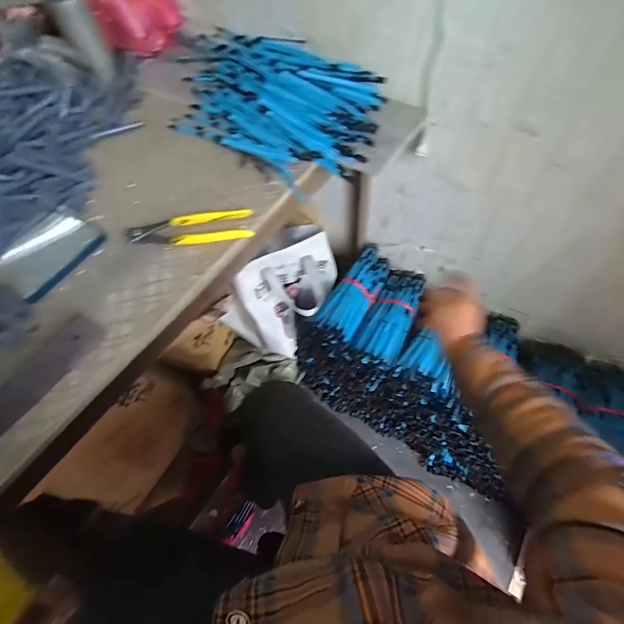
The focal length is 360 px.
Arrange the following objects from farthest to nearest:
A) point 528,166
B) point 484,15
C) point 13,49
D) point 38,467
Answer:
point 13,49, point 528,166, point 484,15, point 38,467

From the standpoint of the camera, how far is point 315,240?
0.84 metres

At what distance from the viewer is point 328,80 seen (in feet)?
2.03

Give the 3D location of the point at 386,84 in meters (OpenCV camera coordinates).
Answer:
(0.134, -0.397, 0.631)

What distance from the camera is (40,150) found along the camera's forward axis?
600 mm

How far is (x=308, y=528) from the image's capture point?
1.334 ft

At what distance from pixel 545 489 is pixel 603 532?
0.241 feet

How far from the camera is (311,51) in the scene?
66.3 cm

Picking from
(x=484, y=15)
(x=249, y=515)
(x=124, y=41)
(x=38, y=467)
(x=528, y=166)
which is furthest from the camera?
(x=249, y=515)

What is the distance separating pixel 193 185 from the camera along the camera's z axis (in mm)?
602

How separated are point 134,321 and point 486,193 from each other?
63.9cm

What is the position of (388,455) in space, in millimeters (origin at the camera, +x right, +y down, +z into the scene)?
(236, 432, 1084)

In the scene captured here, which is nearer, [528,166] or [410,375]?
[528,166]

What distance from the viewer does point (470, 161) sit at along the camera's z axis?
2.149ft

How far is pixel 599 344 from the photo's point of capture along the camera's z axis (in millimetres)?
745

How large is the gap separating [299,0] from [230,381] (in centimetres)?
91.1

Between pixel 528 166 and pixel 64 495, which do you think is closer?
pixel 528 166

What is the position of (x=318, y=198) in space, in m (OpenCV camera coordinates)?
(0.021, -0.297, 0.962)

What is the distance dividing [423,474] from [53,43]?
130.1 centimetres

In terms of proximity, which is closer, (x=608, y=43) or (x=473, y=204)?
(x=608, y=43)

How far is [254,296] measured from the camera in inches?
34.36

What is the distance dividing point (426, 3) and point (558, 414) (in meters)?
0.58

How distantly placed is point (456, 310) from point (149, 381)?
0.69 meters
